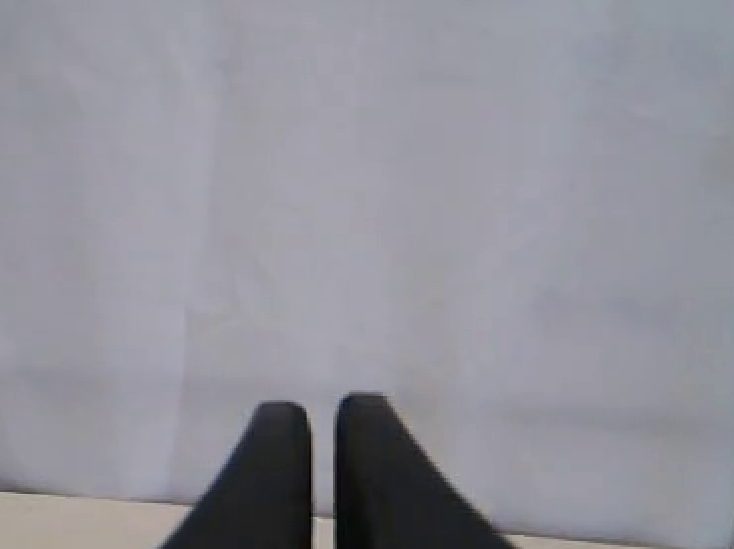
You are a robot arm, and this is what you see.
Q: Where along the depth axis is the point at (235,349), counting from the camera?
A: 79 cm
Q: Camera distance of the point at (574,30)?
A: 70 cm
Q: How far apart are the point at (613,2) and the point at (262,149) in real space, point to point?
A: 27 cm
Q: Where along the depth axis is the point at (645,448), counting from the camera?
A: 81 cm
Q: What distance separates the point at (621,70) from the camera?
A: 71 cm
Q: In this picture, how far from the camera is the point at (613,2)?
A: 69 cm
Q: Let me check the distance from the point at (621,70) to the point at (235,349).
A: 36 cm
